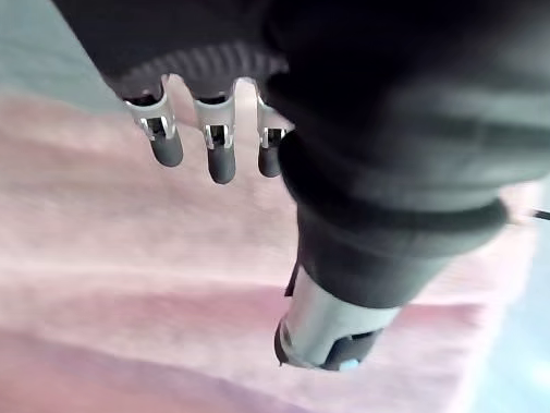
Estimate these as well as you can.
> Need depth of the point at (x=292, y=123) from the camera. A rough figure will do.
7 cm
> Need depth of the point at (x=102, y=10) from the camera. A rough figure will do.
7 cm
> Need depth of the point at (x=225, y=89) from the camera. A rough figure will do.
11 cm
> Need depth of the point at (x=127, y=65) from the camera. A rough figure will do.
8 cm
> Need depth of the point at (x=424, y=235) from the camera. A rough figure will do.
6 cm
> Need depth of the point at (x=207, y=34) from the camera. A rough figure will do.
7 cm
